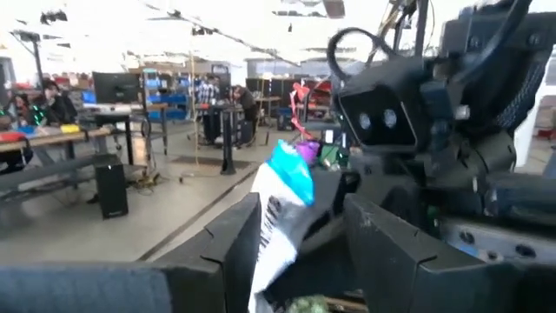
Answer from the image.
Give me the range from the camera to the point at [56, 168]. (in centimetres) Maybe 292.3 centimetres.
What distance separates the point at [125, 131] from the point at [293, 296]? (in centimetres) They're about 490.5 centimetres apart.
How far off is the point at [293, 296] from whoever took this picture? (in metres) 0.127 metres from the camera.
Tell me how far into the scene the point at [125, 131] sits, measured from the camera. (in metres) Its depth is about 4.367 metres.
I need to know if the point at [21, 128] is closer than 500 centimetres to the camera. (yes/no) yes
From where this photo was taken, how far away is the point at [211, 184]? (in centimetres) Its depth is about 418.0 centimetres.
